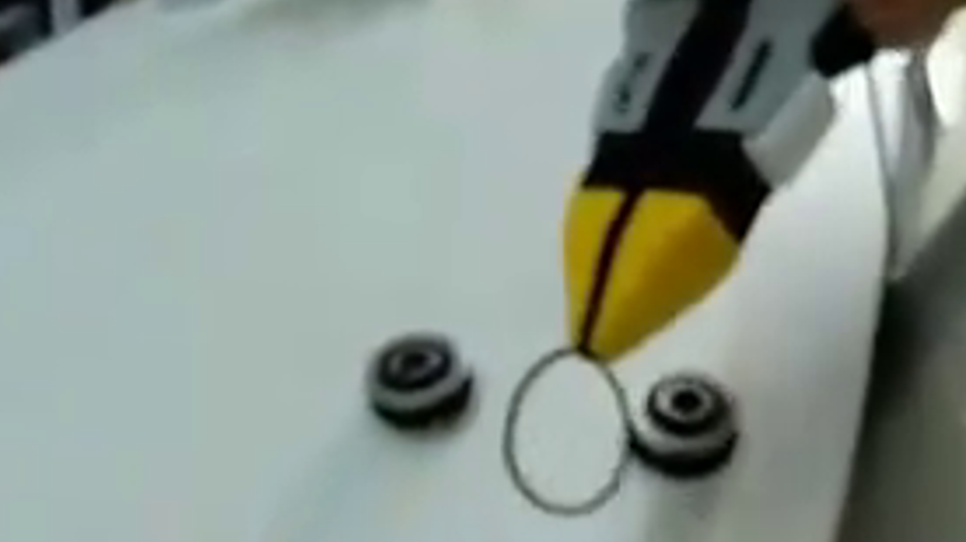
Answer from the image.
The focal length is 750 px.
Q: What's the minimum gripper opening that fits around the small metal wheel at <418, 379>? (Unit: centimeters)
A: ~4.2 centimeters
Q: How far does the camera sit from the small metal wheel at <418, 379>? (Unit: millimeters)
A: ~285 millimeters
